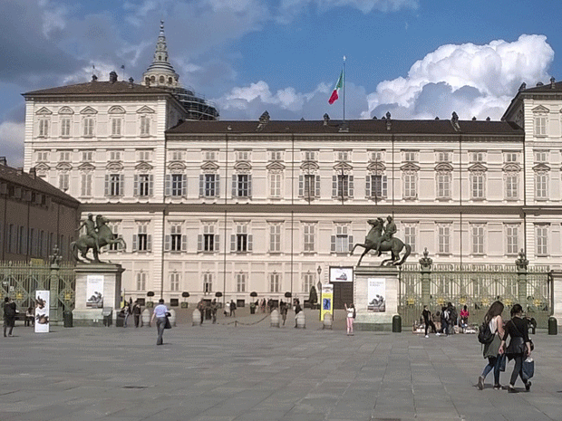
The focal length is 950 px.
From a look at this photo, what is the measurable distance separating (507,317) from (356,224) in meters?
36.2

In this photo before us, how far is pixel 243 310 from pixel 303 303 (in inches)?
180

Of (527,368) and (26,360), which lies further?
(26,360)

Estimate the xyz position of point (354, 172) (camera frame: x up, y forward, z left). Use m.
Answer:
(3.05, 75.67, -5.92)

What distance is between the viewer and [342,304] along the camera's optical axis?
68168 mm

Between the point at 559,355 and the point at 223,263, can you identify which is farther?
the point at 223,263

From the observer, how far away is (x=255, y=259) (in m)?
75.6

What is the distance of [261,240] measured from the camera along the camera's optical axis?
7569 centimetres

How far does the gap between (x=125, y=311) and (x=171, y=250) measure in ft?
110

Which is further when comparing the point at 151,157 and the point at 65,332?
the point at 151,157

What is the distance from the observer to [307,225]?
75555 mm

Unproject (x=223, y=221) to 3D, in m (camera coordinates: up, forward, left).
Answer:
(-0.87, 76.18, 4.58)

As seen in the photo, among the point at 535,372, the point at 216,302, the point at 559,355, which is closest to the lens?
the point at 535,372

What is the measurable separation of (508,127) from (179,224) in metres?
28.0

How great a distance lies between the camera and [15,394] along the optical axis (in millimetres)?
14409

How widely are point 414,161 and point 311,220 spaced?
31.2ft

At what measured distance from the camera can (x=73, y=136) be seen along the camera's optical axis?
255ft

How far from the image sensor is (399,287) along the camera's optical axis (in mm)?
38728

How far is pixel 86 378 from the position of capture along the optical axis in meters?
16.9

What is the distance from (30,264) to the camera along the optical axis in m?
41.8

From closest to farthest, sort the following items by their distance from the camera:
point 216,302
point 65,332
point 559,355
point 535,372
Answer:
point 535,372
point 559,355
point 65,332
point 216,302

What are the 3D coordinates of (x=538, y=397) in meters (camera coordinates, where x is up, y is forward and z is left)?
(-2.91, 14.55, -4.01)

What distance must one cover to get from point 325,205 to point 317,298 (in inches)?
331
